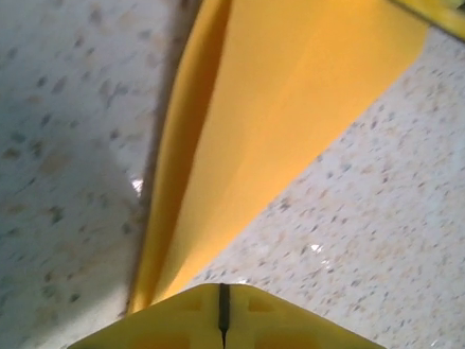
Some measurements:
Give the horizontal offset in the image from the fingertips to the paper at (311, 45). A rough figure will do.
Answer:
2 cm to the right
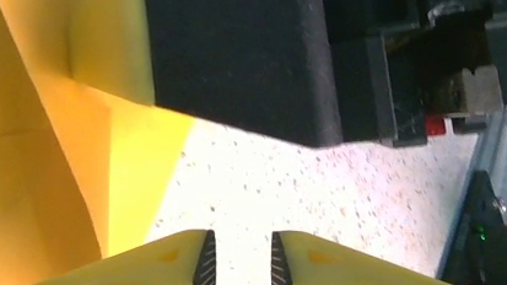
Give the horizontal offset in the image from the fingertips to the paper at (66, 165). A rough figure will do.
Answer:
5 cm to the left
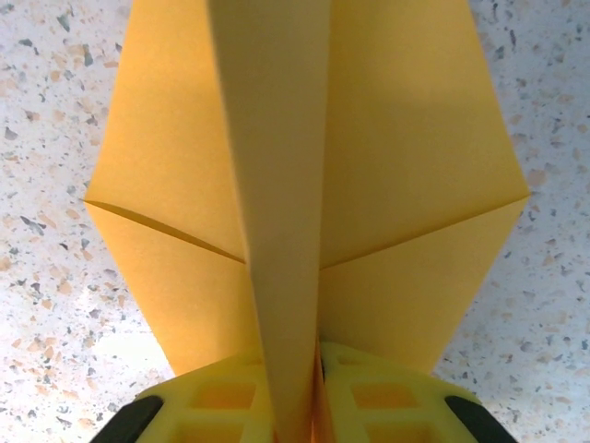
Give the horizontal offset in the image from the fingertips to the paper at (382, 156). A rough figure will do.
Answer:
2 cm to the right
